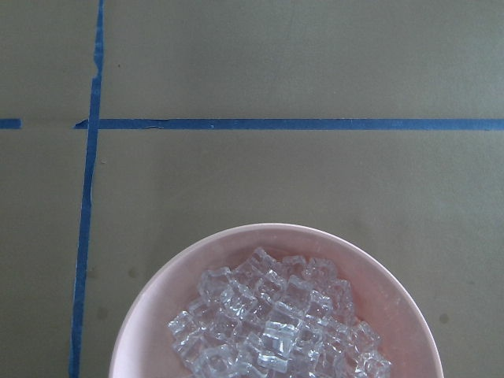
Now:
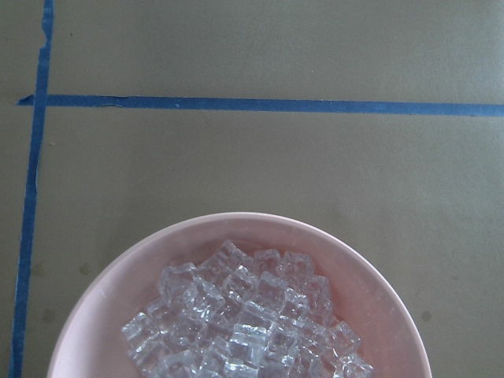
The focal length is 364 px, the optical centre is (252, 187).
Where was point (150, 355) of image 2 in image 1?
[192, 348]
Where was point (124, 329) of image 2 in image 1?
[169, 325]
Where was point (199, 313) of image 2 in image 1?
[235, 312]
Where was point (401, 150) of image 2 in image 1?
[418, 164]
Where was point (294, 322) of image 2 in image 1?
[319, 321]
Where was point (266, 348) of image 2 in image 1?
[294, 343]
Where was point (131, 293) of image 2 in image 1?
[176, 293]
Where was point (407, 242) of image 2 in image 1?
[425, 249]
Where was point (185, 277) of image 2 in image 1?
[222, 280]
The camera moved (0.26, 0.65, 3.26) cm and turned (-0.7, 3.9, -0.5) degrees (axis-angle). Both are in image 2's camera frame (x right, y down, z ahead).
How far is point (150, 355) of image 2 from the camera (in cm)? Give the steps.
Same point in image 1: (192, 348)
Lens distortion: small
Corrected for the turn = (192, 348) rotated by (0.7, -3.9, 0.5) degrees = (165, 344)
Disparity in x = 165 - 150 = 15 px
Pixels from centre = 165 - 252 = -87 px
Depth = (focal length * move right - pixels from centre * move ahead) / disparity = (364 * 0.26 - (-87) * 3.26) / 15 = (94.64 - (-283.62)) / 15 = 378.26 / 15 = 25.2 cm
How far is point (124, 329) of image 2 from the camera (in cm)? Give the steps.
Same point in image 1: (169, 325)
Lens distortion: small
Corrected for the turn = (169, 325) rotated by (0.7, -3.9, 0.5) degrees = (142, 322)
Disparity in x = 142 - 124 = 18 px
Pixels from centre = 142 - 252 = -110 px
Depth = (focal length * move right - pixels from centre * move ahead) / disparity = (364 * 0.26 - (-110) * 3.26) / 18 = (94.64 - (-358.6)) / 18 = 453.24 / 18 = 25.2 cm
